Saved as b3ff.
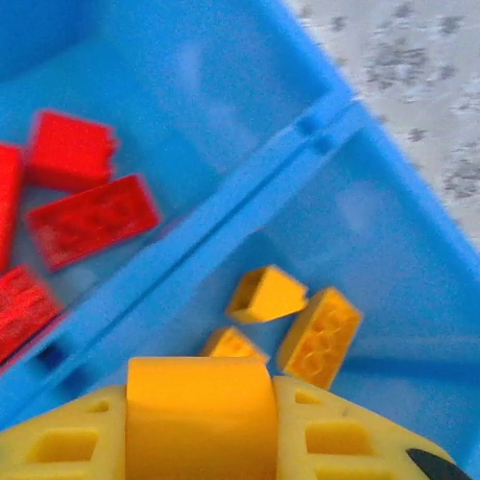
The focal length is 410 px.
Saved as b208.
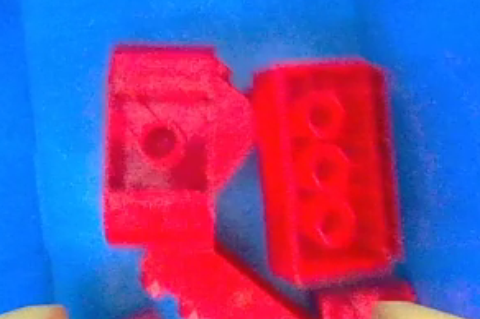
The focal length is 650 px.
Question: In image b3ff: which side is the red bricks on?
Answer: left

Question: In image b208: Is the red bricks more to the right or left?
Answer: right

